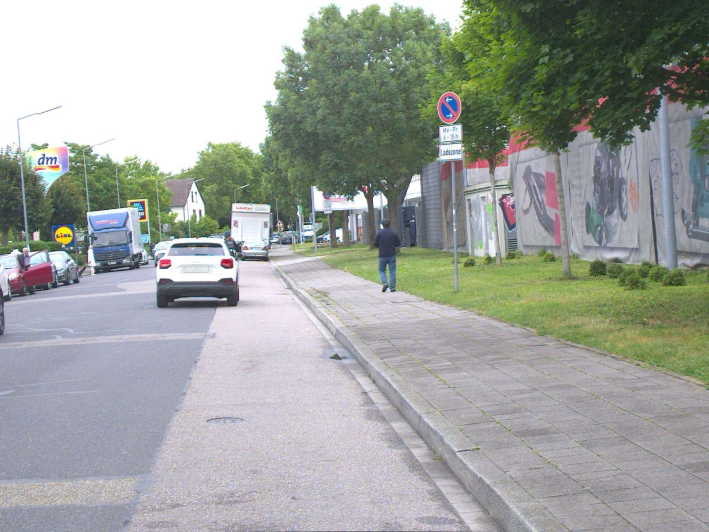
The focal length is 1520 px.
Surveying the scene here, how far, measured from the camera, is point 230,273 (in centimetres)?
3272

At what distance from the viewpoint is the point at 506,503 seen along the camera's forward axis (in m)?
8.05

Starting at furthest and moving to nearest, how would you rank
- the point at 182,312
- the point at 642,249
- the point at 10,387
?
1. the point at 642,249
2. the point at 182,312
3. the point at 10,387

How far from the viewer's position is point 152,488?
913cm

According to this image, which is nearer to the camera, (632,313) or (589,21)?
(589,21)

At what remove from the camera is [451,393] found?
12979 millimetres

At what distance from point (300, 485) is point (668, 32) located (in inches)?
352

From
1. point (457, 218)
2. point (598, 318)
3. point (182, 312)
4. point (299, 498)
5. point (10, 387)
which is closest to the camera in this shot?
point (299, 498)

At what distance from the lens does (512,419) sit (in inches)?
429

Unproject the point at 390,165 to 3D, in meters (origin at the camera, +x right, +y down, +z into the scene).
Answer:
(1.46, -4.08, 61.82)

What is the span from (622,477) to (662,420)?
6.41 ft

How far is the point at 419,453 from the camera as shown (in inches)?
424

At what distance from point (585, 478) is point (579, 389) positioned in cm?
388

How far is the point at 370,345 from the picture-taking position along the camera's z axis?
19.0 metres

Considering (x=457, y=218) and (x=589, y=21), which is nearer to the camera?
(x=589, y=21)

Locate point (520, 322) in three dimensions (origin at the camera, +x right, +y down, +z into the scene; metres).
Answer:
(2.23, 0.74, 20.31)

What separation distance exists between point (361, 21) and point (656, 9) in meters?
44.8

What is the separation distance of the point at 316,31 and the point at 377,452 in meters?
54.5

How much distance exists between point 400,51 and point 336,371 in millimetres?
44302

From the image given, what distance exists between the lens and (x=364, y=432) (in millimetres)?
11755

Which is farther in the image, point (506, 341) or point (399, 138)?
point (399, 138)

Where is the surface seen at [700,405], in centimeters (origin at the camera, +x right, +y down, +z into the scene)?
(246, 99, 1078)

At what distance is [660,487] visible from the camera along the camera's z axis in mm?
7992
